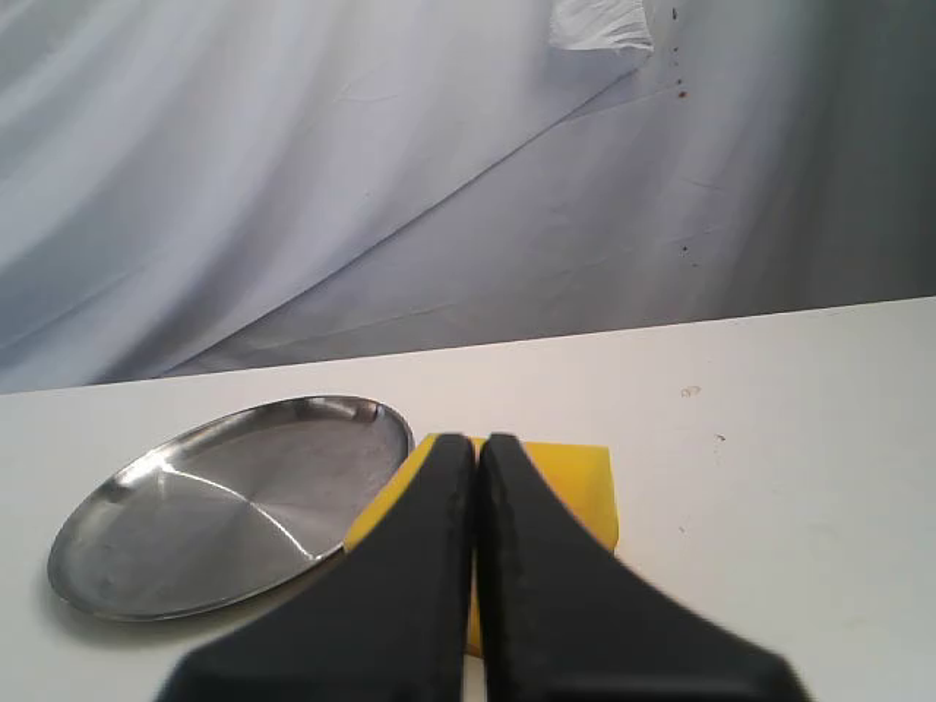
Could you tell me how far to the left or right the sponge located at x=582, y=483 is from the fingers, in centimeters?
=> Something like 6.4 centimetres right.
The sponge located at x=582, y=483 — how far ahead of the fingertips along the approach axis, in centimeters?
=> That'd be 23.5 centimetres.
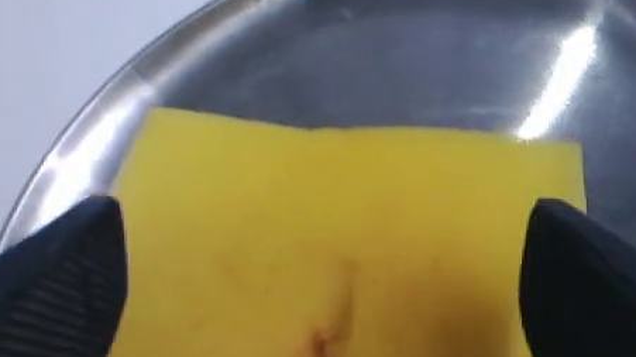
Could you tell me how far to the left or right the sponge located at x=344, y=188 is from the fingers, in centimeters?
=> Something like 0.7 centimetres right.
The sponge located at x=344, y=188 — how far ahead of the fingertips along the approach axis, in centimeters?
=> That'd be 5.5 centimetres.
